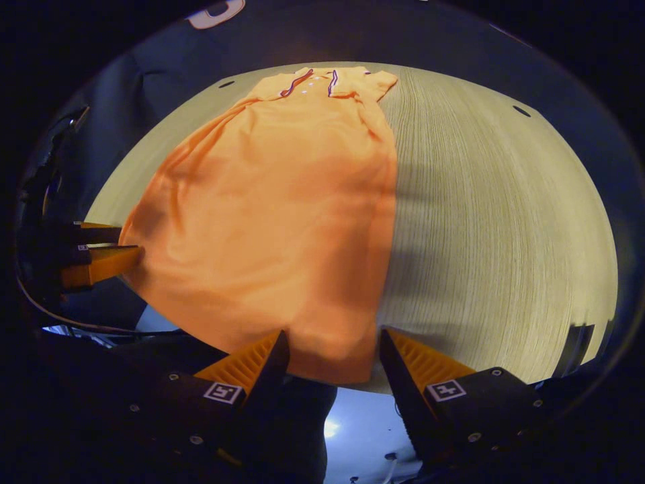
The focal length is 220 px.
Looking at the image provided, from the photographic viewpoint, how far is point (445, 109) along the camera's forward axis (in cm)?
22.7

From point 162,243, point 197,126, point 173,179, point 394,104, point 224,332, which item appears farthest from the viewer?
point 197,126

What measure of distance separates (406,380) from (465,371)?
31mm

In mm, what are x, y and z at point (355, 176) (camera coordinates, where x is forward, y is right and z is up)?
(177, 28, 64)

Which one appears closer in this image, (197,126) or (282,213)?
(282,213)

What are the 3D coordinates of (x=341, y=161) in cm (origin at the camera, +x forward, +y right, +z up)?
(18.7, 1.7, 8.5)

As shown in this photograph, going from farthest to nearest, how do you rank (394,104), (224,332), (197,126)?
(197,126) → (394,104) → (224,332)

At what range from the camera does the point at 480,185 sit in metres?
0.159

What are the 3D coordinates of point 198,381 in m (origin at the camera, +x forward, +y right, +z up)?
(0.062, -0.054, -0.067)

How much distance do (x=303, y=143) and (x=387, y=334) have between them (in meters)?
0.212

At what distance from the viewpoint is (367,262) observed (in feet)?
0.482

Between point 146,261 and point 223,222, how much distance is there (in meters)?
0.108

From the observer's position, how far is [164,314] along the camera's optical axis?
0.150 m

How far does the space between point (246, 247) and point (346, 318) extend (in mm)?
99

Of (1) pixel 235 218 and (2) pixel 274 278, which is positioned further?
(1) pixel 235 218

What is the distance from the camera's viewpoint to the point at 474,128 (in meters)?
0.200

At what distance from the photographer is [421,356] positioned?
9.1 cm

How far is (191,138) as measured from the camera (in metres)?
0.229

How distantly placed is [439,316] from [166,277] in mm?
232

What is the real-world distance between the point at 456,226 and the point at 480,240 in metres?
0.024

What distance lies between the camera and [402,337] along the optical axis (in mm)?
112

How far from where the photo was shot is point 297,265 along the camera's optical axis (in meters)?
0.151
